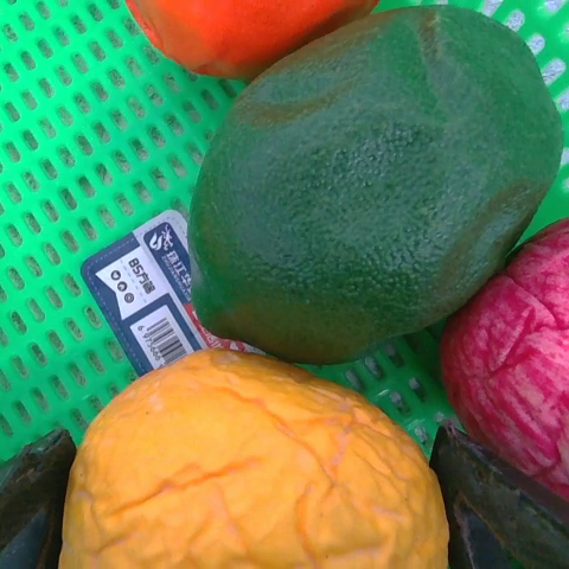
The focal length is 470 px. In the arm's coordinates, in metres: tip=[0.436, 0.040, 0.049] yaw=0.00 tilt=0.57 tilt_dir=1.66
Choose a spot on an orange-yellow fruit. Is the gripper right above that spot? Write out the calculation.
Orange-yellow fruit: pixel (251, 464)
Spot straight below the gripper: (253, 454)
Gap right in the picture ~ 0.001 m
Gap up in the picture ~ 0.005 m, after correcting for the viewing angle (in raw pixels, the point is below the landing spot)
Picture right, in the arm's axes = (cos(yaw), sin(yaw)) = (cos(0.00), sin(0.00)) = (1.000, 0.000)
Picture up, in the arm's axes = (-sin(yaw), cos(yaw)) = (0.000, 1.000)
Move = gap right * picture right + gap up * picture up = 0.001 * (1.000, 0.000) + 0.005 * (0.000, 1.000) = (0.001, 0.005) m
Target = tip + move = (0.436, 0.040) + (0.001, 0.005) = (0.437, 0.045) m
Distance to move = sqrt(0.001**2 + 0.005**2) = 0.005 m
Lined up (within 0.02 m)? 0.005 < 0.02, so yes
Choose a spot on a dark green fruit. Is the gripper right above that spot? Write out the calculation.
Dark green fruit: pixel (376, 178)
Spot straight below the gripper: (253, 454)
Gap right in the picture ~ 0.021 m
Gap up in the picture ~ 0.049 m
Picture right, in the arm's axes = (cos(yaw), sin(yaw)) = (cos(0.00), sin(0.00)) = (1.000, 0.000)
Picture up, in the arm's axes = (-sin(yaw), cos(yaw)) = (0.000, 1.000)
Move = gap right * picture right + gap up * picture up = 0.021 * (1.000, 0.000) + 0.049 * (0.000, 1.000) = (0.021, 0.049) m
Target = tip + move = (0.436, 0.040) + (0.021, 0.049) = (0.457, 0.089) m
Distance to move = sqrt(0.021**2 + 0.049**2) = 0.053 m
Lined up (within 0.02 m)? 0.053 >= 0.02, so no
